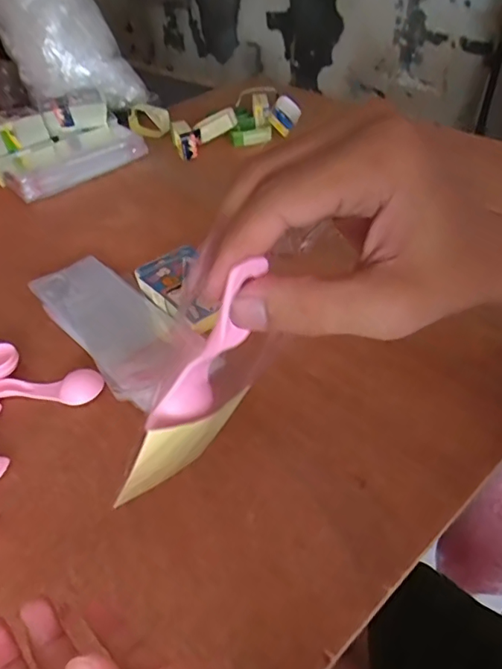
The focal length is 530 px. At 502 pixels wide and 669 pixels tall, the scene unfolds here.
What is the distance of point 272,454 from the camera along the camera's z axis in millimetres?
393

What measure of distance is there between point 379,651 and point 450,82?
4.074ft

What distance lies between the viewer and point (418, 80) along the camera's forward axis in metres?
1.311

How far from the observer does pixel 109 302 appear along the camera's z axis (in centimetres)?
53.9

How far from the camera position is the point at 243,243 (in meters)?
0.183

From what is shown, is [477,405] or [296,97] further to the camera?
[296,97]

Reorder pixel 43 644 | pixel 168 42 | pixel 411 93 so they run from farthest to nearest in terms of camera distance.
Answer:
pixel 168 42 > pixel 411 93 > pixel 43 644

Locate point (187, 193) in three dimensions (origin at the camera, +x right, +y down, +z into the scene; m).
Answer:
(-0.086, -0.191, 0.712)

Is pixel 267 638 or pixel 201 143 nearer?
pixel 267 638

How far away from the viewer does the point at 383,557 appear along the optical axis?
32.8 centimetres

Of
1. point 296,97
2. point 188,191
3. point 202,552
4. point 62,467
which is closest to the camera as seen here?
point 202,552

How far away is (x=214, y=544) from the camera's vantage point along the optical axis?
0.346 metres

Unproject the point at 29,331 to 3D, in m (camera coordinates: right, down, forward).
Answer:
(-0.222, -0.003, 0.526)

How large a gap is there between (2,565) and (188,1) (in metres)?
2.184

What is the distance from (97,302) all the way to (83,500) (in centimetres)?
22.9

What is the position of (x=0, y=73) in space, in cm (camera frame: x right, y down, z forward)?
(-50.4, -52.5, 105.8)

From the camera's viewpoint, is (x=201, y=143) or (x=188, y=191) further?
(x=201, y=143)

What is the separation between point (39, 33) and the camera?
2.725 ft

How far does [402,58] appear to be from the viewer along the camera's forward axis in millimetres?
1337

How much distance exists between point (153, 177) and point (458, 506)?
0.611 m

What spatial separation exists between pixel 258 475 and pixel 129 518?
0.094 metres

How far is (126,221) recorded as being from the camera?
0.688 metres

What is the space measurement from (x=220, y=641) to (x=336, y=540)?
93mm
